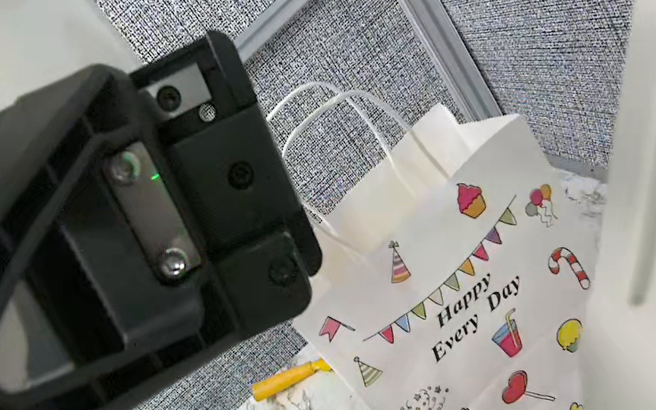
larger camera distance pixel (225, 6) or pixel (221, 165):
pixel (225, 6)
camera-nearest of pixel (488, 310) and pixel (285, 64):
pixel (488, 310)
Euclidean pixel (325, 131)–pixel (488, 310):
47.4 cm
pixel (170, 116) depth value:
12.4 cm
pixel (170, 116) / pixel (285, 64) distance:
67.3 cm
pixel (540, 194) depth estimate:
38.3 cm
